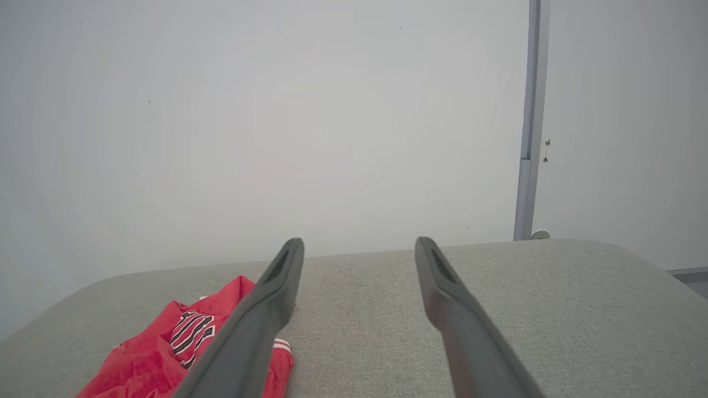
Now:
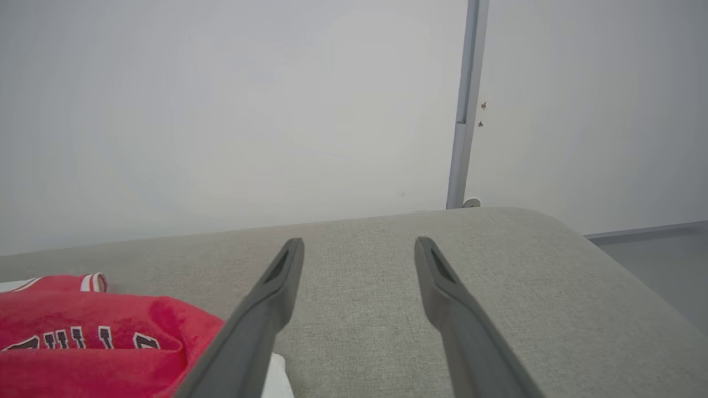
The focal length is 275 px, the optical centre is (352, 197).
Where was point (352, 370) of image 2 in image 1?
[438, 370]
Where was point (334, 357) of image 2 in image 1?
[422, 358]
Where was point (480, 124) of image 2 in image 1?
[545, 159]
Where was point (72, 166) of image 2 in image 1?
[195, 199]
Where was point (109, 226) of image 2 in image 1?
[216, 249]
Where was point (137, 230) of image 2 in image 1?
[237, 253]
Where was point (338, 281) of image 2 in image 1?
[417, 299]
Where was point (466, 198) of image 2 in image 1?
[534, 230]
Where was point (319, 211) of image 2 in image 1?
[388, 241]
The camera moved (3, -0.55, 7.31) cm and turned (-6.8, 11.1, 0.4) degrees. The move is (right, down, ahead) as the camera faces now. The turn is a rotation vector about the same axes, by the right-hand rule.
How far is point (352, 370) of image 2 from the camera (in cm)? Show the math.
In image 1: (438, 370)
Lens distortion: small
With the camera's turn undone = (438, 370) rotated by (6.8, -11.1, -0.4) degrees = (380, 321)
Shift in y = 321 - 370 = -49 px
Pixels from centre = 321 - 197 = 124 px
Depth = (focal length * move down - pixels from centre * move ahead) / shift = (275 * (-0.55) - 124 * 7.31) / (-49) = (-151.25 - 906.44) / (-49) = -1057.69 / (-49) = 21.6 cm
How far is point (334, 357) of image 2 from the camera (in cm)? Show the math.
In image 1: (422, 358)
Lens distortion: small
With the camera's turn undone = (422, 358) rotated by (6.8, -11.1, -0.4) degrees = (366, 313)
Shift in y = 313 - 357 = -44 px
Pixels from centre = 313 - 197 = 116 px
Depth = (focal length * move down - pixels from centre * move ahead) / shift = (275 * (-0.55) - 116 * 7.31) / (-44) = (-151.25 - 847.96) / (-44) = -999.21 / (-44) = 22.7 cm
